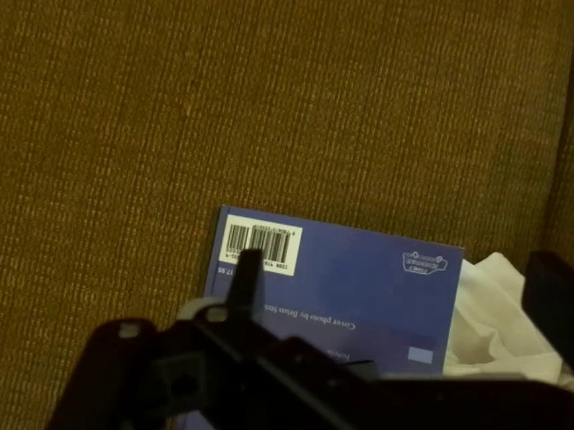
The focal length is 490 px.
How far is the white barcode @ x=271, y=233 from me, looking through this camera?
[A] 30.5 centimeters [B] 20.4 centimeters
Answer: A
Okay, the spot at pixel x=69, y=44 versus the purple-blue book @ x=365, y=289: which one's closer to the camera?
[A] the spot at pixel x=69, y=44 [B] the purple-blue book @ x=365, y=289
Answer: B
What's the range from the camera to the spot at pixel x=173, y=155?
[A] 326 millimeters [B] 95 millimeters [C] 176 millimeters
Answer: A
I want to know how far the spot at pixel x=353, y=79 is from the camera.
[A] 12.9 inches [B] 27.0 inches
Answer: A
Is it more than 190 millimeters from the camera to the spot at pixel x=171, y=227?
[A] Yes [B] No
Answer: A
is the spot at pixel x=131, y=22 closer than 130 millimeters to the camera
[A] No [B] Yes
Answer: A
